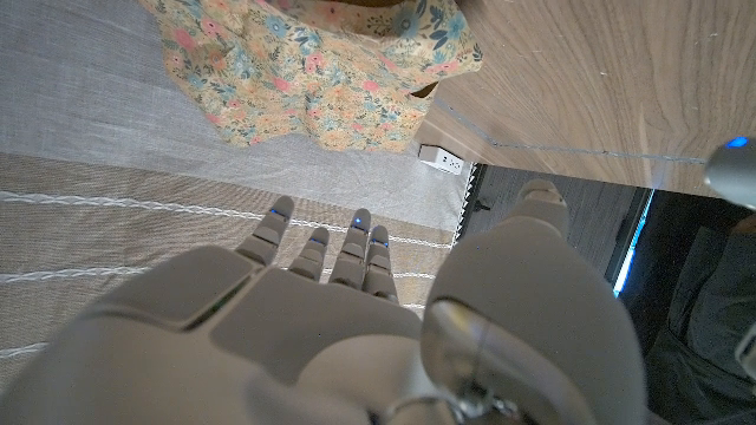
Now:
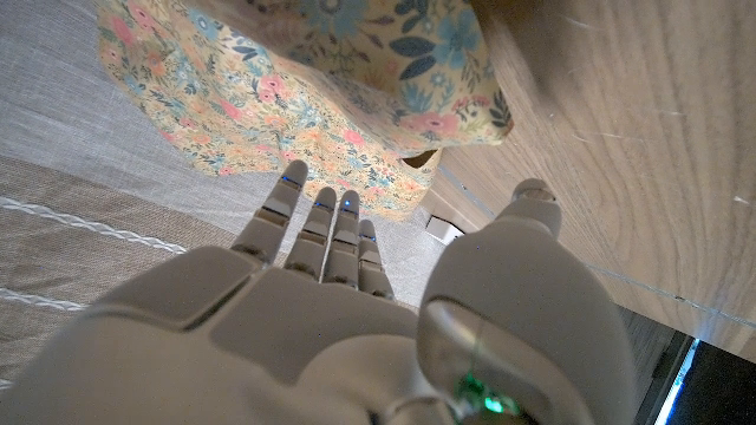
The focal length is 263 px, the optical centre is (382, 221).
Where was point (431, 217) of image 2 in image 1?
[422, 146]
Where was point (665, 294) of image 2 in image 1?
[598, 152]
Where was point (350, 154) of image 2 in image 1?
[366, 99]
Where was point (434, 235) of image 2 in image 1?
[425, 161]
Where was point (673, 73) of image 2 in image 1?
[553, 18]
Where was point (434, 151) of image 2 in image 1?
[436, 83]
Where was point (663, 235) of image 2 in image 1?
[580, 106]
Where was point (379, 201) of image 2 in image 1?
[387, 135]
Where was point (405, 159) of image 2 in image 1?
[413, 93]
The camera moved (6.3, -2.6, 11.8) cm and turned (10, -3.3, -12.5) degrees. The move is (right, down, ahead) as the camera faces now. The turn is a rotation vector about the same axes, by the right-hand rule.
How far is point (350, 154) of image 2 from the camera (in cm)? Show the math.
Same point in image 1: (366, 99)
Lens distortion: small, but non-square pixels can throw off triangulation
Depth ≈ 28.6 cm
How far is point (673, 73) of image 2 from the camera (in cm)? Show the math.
Same point in image 1: (553, 18)
Lens distortion: small, but non-square pixels can throw off triangulation
Depth ≈ 9.5 cm
